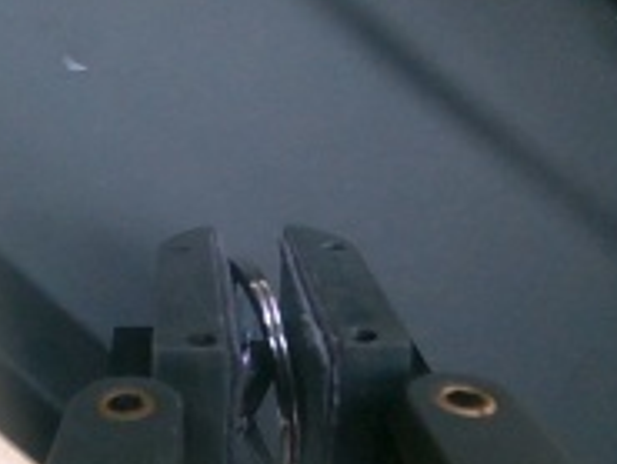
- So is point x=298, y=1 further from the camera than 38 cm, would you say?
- Nope.
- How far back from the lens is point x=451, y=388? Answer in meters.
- Close to 0.077 m.
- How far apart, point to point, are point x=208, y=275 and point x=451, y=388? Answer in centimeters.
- Best guess: 3.4 cm.
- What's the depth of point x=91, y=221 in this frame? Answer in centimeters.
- 14.9 cm, roughly.
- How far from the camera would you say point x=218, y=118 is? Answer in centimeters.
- Depth: 15.3 cm.
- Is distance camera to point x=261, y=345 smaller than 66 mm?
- Nope.
